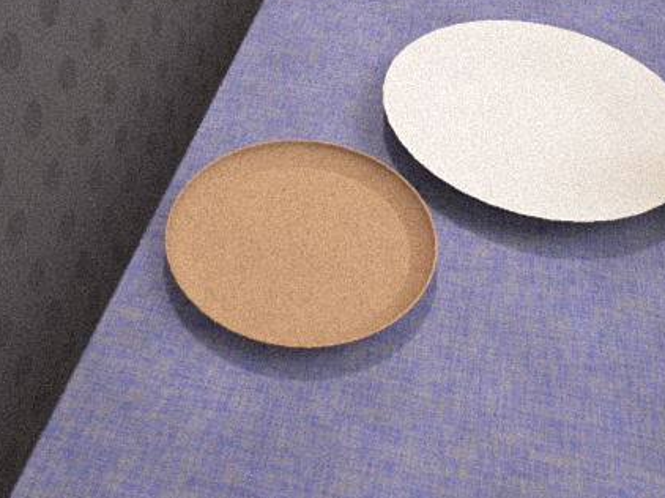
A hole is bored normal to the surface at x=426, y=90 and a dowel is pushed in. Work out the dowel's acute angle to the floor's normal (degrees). 22°
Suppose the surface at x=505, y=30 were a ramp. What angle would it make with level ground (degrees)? 24°
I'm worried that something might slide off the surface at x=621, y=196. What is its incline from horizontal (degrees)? 25°
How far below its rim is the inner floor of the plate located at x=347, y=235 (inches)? 0.5 inches
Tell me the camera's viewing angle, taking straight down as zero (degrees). 40°
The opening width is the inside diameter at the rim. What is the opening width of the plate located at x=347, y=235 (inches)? 6.6 inches
